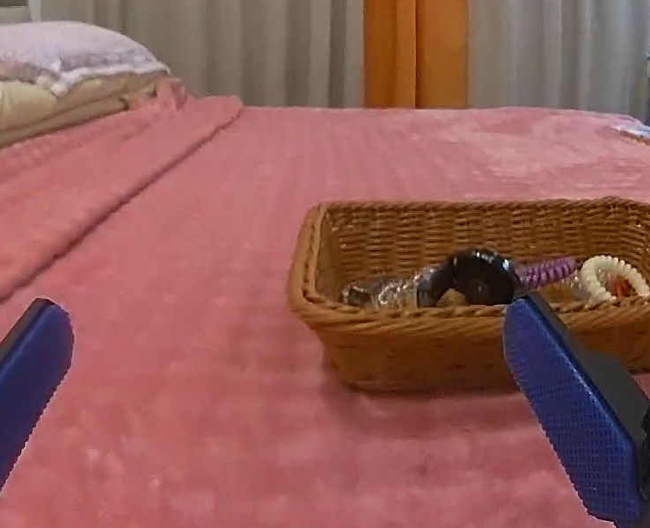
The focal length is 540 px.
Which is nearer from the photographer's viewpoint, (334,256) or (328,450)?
(328,450)

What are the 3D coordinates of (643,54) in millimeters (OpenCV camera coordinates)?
(1404, -823, 1925)

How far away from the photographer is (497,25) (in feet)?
6.34

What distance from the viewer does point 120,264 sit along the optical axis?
439mm

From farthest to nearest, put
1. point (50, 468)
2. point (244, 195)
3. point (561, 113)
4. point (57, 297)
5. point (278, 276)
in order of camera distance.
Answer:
1. point (561, 113)
2. point (244, 195)
3. point (278, 276)
4. point (57, 297)
5. point (50, 468)

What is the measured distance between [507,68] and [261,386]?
2.03 m

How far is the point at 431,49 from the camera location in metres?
1.96

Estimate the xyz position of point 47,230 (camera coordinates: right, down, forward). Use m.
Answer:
(-0.261, -0.023, 0.465)

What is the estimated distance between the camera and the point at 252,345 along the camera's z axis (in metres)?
0.34

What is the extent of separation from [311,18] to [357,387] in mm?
1890

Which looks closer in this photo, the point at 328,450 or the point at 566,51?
the point at 328,450

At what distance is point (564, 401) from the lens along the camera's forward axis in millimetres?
90

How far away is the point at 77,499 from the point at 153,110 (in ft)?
3.64

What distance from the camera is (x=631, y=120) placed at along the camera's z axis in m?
1.28

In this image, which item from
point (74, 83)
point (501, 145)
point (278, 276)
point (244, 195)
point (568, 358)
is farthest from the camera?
point (501, 145)

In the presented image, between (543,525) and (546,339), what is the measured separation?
0.14m

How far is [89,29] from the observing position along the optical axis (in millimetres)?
1168

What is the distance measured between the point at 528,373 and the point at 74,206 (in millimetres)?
528

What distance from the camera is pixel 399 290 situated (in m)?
0.34

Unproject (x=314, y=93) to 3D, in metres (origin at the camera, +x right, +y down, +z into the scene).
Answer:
(-0.038, -0.654, 2.014)

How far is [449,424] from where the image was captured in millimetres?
265

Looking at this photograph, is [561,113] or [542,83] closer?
[561,113]

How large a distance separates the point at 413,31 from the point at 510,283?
72.88 inches
